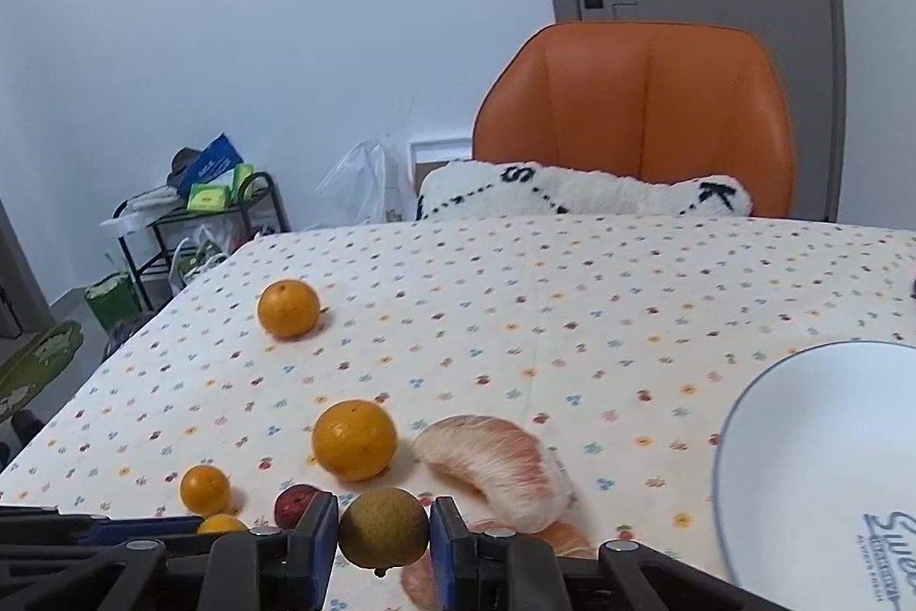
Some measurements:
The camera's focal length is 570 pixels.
Operator: Want the white plate at (849, 447) closer to the image centre? Push it from which side, right or left?
(A) right
(B) left
Robot: A
Operator: A laser rangefinder at the camera fires one pulse that strikes both the round brownish-green fruit at (381, 529) and the yellowish fruit at (356, 433). Does the reflection off the round brownish-green fruit at (381, 529) come back earlier?
(A) no
(B) yes
Robot: B
Operator: If the image centre were the origin and the x-axis pointed left, would the white plate at (849, 447)'s x value be negative or positive?
(A) negative
(B) positive
Robot: A
